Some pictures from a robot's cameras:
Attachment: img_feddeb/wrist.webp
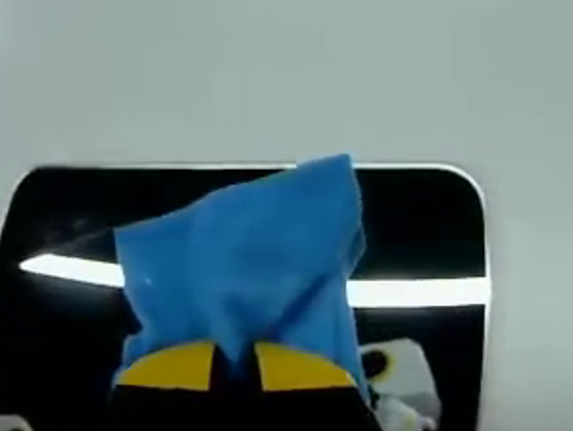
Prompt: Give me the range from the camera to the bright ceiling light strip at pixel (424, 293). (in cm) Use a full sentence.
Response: The bright ceiling light strip at pixel (424, 293) is at a depth of 13.3 cm.

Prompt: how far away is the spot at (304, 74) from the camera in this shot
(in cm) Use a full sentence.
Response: From where the picture was taken, the spot at (304, 74) is about 18.3 cm away.

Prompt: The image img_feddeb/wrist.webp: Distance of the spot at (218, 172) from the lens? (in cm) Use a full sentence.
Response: Measured from the camera, the spot at (218, 172) is 16.7 cm away.

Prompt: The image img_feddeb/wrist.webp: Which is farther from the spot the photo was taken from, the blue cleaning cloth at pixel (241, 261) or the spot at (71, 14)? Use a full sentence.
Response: Of the pair the blue cleaning cloth at pixel (241, 261) and the spot at (71, 14), the one farther out is the spot at (71, 14).

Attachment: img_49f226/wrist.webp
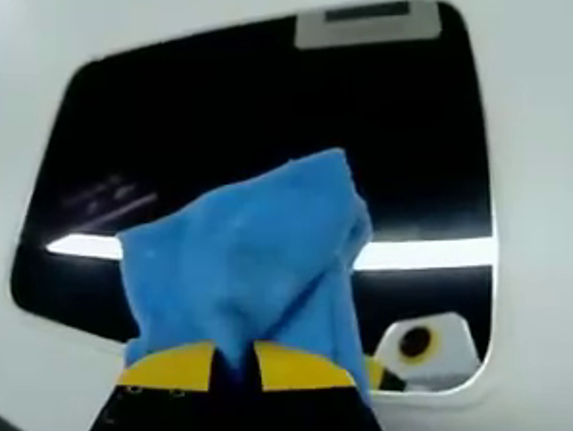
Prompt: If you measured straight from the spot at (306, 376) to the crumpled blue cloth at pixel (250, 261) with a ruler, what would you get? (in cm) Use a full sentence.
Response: The straight-line distance between the spot at (306, 376) and the crumpled blue cloth at pixel (250, 261) is 3.6 cm.

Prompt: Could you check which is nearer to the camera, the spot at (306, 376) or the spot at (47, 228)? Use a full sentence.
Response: Depth-wise, of the spot at (306, 376) and the spot at (47, 228), the nearer is the spot at (306, 376).

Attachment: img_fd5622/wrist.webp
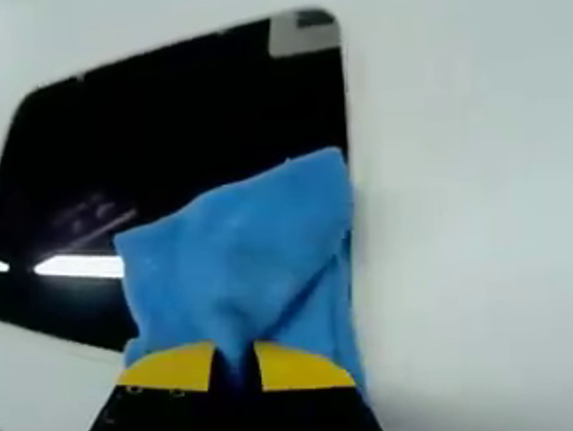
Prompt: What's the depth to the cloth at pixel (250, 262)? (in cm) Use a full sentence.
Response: The distance from the camera to the cloth at pixel (250, 262) is 11.5 cm.

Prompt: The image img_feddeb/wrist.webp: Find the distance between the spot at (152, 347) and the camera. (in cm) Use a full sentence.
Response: The spot at (152, 347) has a depth from the camera of 11.7 cm.

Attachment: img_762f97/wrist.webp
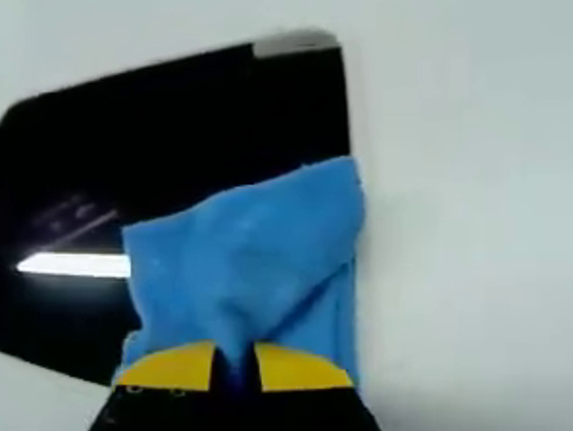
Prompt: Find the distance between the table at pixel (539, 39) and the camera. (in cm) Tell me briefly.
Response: The table at pixel (539, 39) sits 14.6 cm from the camera.

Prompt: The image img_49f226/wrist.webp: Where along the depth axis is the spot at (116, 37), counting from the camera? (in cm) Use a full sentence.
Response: Looking through the camera, the spot at (116, 37) is about 23.2 cm away.

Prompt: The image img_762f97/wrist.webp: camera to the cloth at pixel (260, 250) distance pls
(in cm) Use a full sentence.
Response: The z-distance from the camera to the cloth at pixel (260, 250) is 11.5 cm.

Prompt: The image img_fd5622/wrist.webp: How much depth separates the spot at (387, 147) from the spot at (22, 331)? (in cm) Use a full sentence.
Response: Relative to the spot at (387, 147), the spot at (22, 331) is further back by 2.6 cm.

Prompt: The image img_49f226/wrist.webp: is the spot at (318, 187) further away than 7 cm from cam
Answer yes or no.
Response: Yes.

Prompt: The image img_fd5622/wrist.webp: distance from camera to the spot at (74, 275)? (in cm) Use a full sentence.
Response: The distance from the camera to the spot at (74, 275) is 17.4 cm.

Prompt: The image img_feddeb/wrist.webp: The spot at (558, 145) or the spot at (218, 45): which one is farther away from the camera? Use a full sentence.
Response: Of the two, the spot at (558, 145) and the spot at (218, 45), the farther is the spot at (218, 45).

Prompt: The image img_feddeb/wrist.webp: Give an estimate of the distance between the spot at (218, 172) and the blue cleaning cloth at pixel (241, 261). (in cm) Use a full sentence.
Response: The distance of the spot at (218, 172) from the blue cleaning cloth at pixel (241, 261) is about 6.3 cm.

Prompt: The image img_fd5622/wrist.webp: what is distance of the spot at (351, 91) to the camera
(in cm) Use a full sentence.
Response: Judging by eye, the spot at (351, 91) is 16.2 cm from the camera.

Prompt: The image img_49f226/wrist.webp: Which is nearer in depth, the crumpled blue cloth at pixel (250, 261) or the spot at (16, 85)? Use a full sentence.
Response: The nearer to the camera, of the crumpled blue cloth at pixel (250, 261) and the spot at (16, 85), is the crumpled blue cloth at pixel (250, 261).

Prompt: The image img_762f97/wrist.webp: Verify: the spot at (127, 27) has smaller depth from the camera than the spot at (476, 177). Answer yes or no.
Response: No.

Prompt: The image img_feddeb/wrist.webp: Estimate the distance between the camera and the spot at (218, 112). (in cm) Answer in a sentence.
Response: The distance from the camera to the spot at (218, 112) comes out to 18.5 cm.

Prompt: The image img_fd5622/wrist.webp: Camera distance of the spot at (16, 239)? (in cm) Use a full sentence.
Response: Judging by eye, the spot at (16, 239) is 19.6 cm from the camera.

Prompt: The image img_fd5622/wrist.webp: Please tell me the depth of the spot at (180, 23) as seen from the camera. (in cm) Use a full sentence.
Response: The z-distance from the camera to the spot at (180, 23) is 21.3 cm.

